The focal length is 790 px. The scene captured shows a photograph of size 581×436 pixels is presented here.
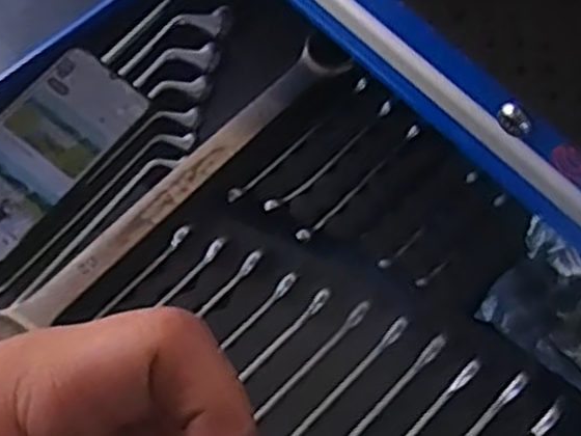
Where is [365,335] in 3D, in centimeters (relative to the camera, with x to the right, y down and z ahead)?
(5.0, 7.8, 52.7)

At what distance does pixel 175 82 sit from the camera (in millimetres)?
585

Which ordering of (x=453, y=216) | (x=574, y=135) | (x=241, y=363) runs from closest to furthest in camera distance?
(x=574, y=135) < (x=241, y=363) < (x=453, y=216)

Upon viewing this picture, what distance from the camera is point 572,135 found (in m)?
0.422

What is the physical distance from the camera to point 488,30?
431mm

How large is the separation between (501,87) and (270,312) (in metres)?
0.208

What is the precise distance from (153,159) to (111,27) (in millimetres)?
110

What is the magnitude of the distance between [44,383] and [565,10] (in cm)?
36.5

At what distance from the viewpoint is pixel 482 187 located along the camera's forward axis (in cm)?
57.1

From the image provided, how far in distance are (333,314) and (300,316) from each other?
22 mm

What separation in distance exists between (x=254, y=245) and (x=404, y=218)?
0.108m

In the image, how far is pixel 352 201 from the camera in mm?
563

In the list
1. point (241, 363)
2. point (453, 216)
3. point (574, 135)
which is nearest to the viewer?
point (574, 135)

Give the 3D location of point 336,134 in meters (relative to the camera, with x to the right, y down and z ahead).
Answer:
(0.034, -0.061, 0.579)

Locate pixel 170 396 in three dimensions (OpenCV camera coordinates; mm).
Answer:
(-27, 40, 178)

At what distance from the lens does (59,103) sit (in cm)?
55.2

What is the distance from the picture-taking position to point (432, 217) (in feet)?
1.848

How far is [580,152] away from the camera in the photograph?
0.425 m

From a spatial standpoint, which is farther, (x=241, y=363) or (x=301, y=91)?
(x=301, y=91)

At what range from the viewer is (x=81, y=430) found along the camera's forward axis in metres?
0.179

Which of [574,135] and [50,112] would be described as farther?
[50,112]

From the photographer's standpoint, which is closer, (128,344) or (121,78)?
(128,344)

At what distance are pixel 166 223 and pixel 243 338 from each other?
0.304ft
